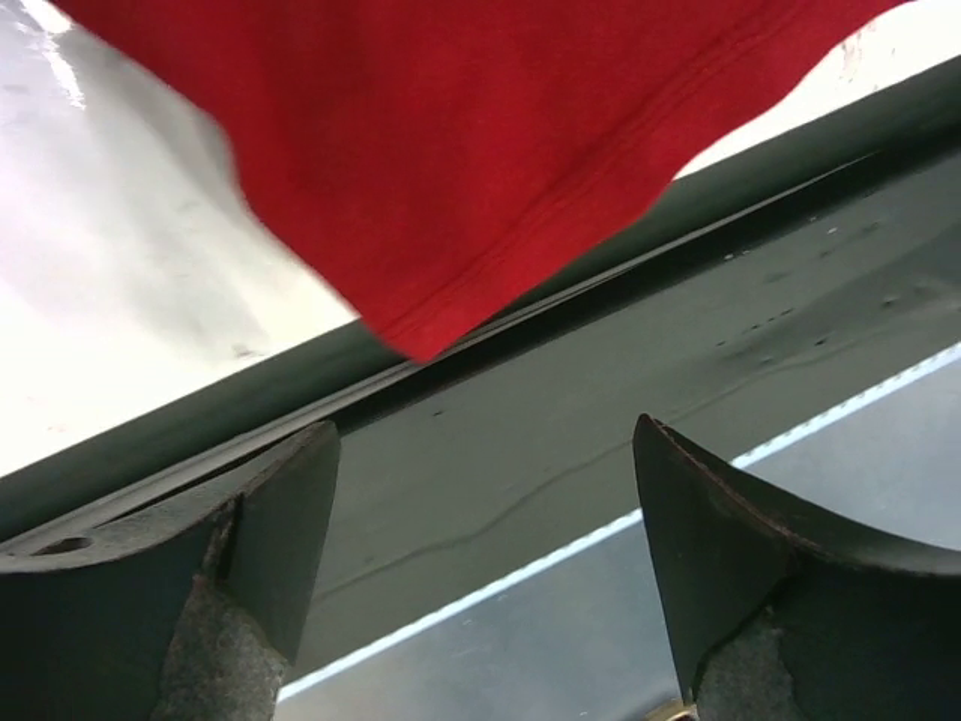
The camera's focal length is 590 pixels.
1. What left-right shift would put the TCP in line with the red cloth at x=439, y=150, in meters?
Maybe 0.010 m to the left.
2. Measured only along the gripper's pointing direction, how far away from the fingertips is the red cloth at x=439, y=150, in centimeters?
It's 5.1 cm.
